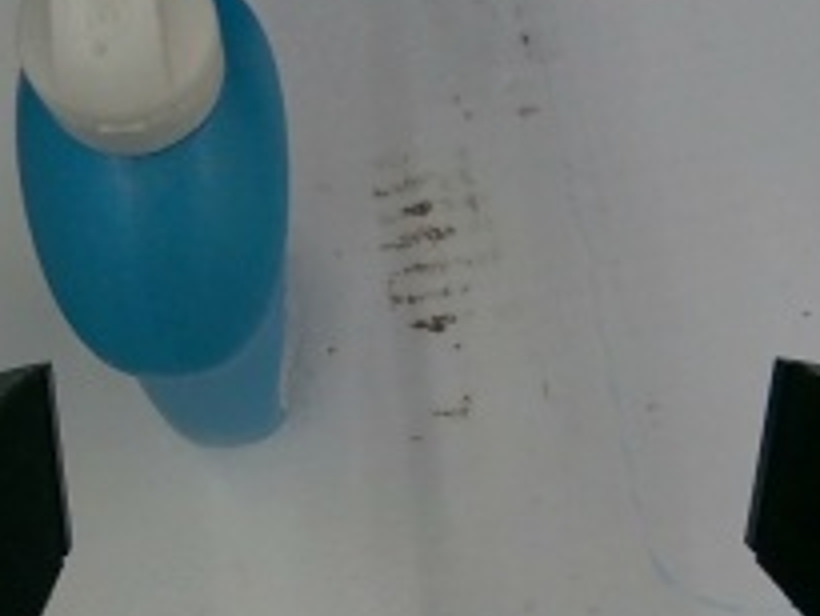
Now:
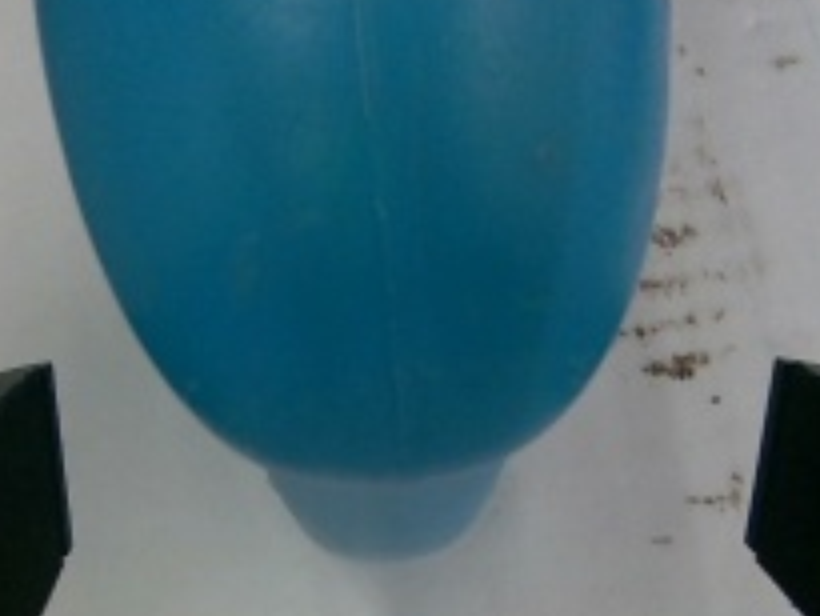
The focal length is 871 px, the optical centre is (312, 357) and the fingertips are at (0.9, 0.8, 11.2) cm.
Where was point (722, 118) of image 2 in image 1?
[480, 149]
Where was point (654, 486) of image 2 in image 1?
[412, 402]
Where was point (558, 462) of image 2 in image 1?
[350, 385]
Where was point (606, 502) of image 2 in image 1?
[380, 413]
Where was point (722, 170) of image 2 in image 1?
[477, 188]
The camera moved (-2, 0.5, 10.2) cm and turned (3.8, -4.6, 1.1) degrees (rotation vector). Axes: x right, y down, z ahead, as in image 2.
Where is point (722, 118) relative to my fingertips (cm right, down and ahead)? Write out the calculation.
Same point in image 1: (480, 149)
Lens distortion: small
Corrected for the turn = (480, 149) rotated by (-3.8, 4.6, -1.1) degrees = (547, 202)
Disparity in x = 547 - 722 = -175 px
Pixels from centre = 547 - 312 = 235 px
Depth = (focal length * move right - pixels from centre * move ahead) / disparity = (871 * (-2) - 235 * 10.2) / (-175) = (-1742 - 2397) / (-175) = -4139 / (-175) = 23.7 cm
Right of the camera = (x - centre x) * depth / focal length = (722 - 312) * 23.7 / 871 = 11.2 cm
Down from the camera = (y - centre y) * depth / focal length = (118 - 357) * 23.7 / 871 = -6.5 cm
Offset = (right, down, depth) - fingertips = (11.2, -6.5, 23.7) - (0.9, 0.8, 11.2) = (10.3, -7.3, 12.5) cm
Would closing now pinch that exact spot? no
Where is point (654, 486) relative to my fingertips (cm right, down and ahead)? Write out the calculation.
Same point in image 1: (412, 402)
Lens distortion: small
Corrected for the turn = (412, 402) rotated by (-3.8, 4.6, -1.1) degrees = (486, 459)
Disparity in x = 486 - 654 = -168 px
Pixels from centre = 486 - 312 = 174 px
Depth = (focal length * move right - pixels from centre * move ahead) / disparity = (871 * (-2) - 174 * 10.2) / (-168) = (-1742 - 1774.8) / (-168) = -3516.8 / (-168) = 20.9 cm
Right of the camera = (x - centre x) * depth / focal length = (654 - 312) * 20.9 / 871 = 8.2 cm
Down from the camera = (y - centre y) * depth / focal length = (486 - 357) * 20.9 / 871 = 3.1 cm
Offset = (right, down, depth) - fingertips = (8.2, 3.1, 20.9) - (0.9, 0.8, 11.2) = (7.3, 2.3, 9.7) cm
Would closing now pinch that exact spot? no
